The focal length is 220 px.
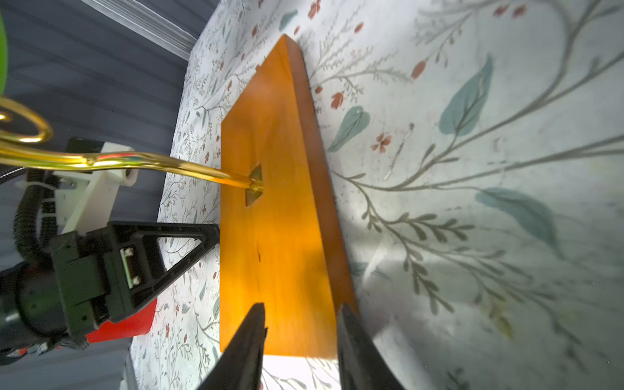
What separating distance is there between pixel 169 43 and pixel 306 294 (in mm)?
747

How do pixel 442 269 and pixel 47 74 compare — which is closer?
pixel 442 269

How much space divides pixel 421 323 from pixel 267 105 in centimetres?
16.0

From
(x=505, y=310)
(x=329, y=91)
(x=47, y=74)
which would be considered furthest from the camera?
(x=47, y=74)

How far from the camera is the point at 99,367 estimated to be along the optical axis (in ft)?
1.59

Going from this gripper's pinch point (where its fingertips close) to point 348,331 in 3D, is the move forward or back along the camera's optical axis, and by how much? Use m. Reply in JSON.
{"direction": "back", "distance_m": 0.020}

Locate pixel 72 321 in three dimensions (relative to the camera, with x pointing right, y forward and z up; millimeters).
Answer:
(-143, 135, -76)

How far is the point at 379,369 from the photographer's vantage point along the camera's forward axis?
61 mm

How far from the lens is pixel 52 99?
462 millimetres

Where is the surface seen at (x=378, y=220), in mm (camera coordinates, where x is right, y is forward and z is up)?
(40, 114, -14)

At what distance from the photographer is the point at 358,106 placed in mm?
135

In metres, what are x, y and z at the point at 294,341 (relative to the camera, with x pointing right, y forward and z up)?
(-0.004, 0.116, -0.075)

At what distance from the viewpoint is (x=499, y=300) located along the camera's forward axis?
7.6 centimetres

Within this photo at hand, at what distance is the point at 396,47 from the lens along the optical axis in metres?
0.12

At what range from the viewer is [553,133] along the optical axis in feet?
0.24

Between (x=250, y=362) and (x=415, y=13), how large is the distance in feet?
0.55

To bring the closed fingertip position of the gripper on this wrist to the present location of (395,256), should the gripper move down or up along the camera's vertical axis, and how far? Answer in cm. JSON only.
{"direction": "up", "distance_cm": 2.1}

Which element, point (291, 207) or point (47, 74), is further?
point (47, 74)

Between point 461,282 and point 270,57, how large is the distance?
192mm

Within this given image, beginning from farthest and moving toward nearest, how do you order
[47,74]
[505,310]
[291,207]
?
[47,74] → [291,207] → [505,310]

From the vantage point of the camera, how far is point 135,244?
0.538 ft

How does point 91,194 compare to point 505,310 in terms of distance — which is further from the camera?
point 91,194

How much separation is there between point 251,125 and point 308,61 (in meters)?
0.07

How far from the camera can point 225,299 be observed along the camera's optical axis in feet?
0.58

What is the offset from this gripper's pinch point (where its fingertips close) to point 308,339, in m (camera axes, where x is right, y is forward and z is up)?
(0.003, 0.014, -0.018)

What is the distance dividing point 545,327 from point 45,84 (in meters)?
0.77

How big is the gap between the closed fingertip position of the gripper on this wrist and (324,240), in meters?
0.04
